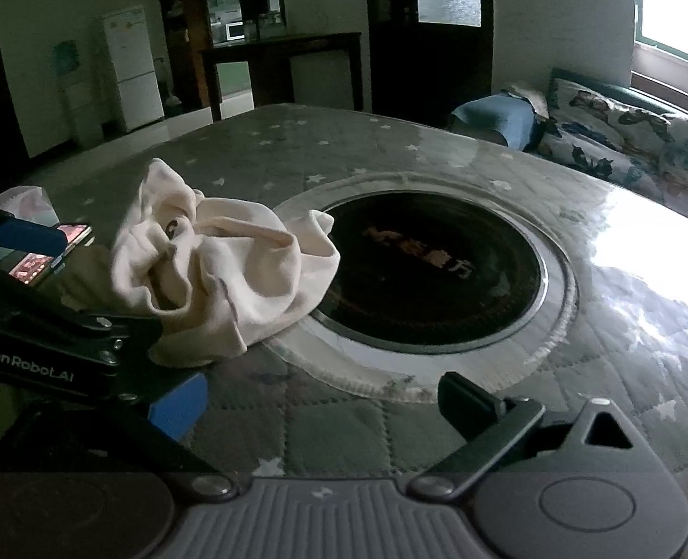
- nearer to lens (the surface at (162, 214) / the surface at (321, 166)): surface at (162, 214)
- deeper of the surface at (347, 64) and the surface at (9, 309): surface at (347, 64)
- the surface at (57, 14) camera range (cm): 236.6
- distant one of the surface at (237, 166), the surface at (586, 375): surface at (237, 166)
